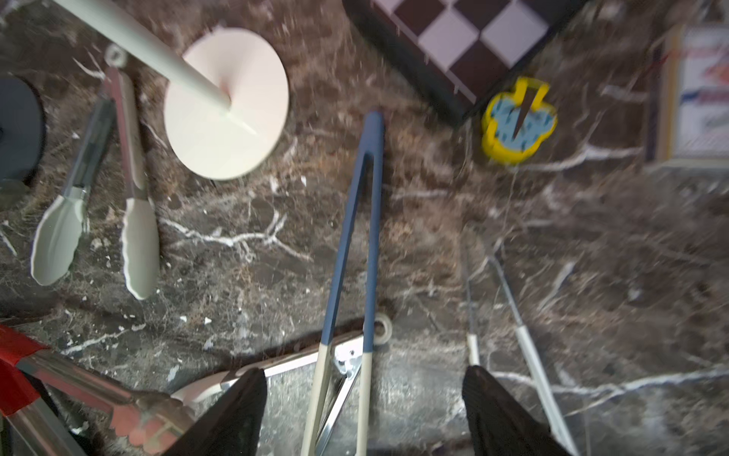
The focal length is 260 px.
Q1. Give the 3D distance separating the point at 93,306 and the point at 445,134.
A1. ~40.8 centimeters

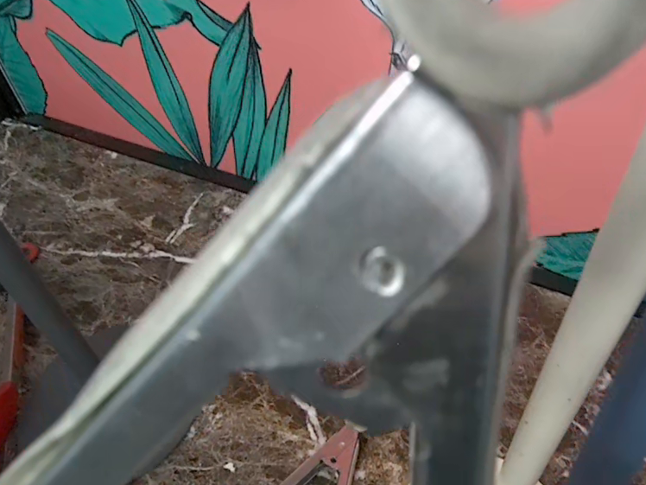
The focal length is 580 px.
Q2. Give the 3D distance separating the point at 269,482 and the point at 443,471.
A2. ~42.4 centimeters

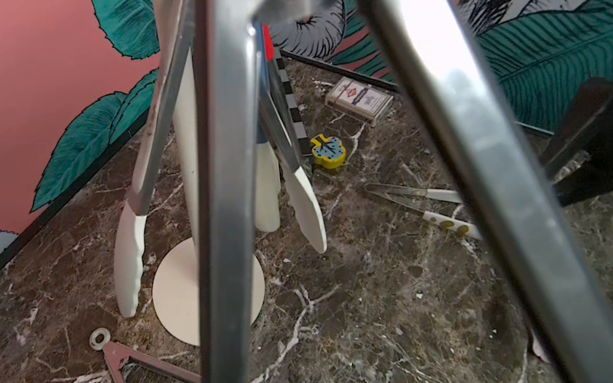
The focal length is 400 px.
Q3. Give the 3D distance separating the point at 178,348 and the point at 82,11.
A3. ~44.3 centimeters

